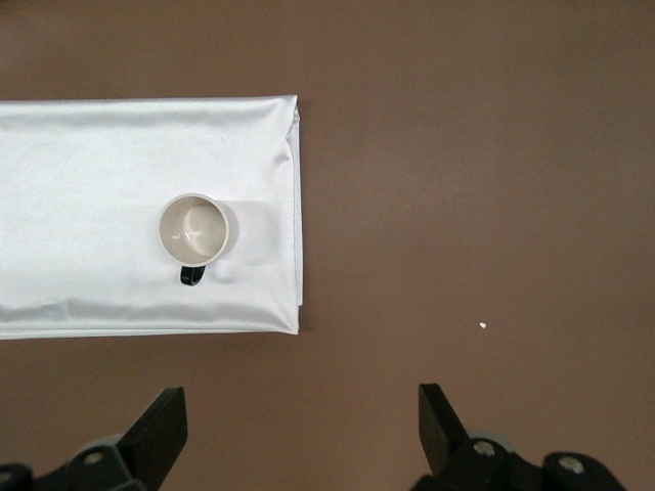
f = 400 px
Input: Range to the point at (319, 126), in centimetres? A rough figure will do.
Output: 59 centimetres
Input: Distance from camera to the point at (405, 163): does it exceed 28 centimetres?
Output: yes
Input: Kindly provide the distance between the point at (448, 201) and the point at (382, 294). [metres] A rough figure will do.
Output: 0.17 metres
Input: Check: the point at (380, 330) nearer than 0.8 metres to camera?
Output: yes
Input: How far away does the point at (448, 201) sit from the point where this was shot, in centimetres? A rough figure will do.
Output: 60 centimetres
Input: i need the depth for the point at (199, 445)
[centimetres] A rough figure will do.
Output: 62 centimetres
